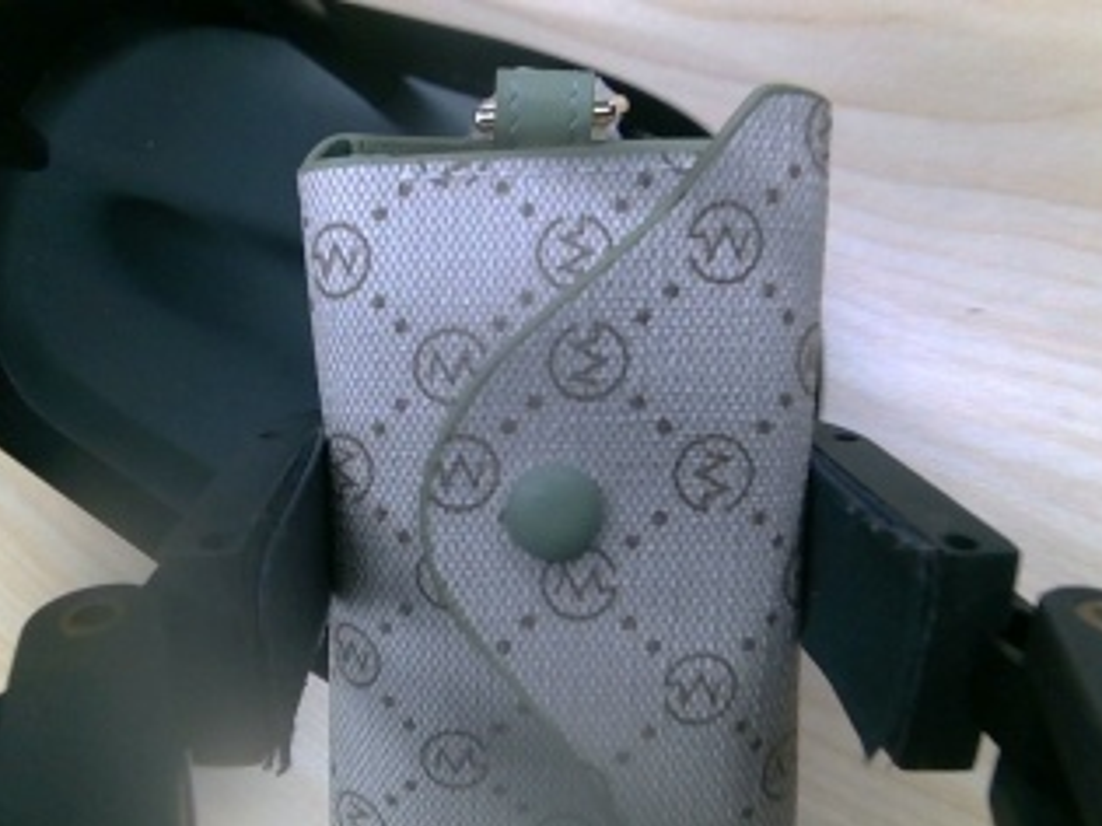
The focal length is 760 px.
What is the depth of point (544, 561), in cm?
8.2
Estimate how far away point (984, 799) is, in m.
0.151
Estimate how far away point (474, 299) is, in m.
0.080
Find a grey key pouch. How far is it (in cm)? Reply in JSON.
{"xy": [568, 278], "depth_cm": 7.8}
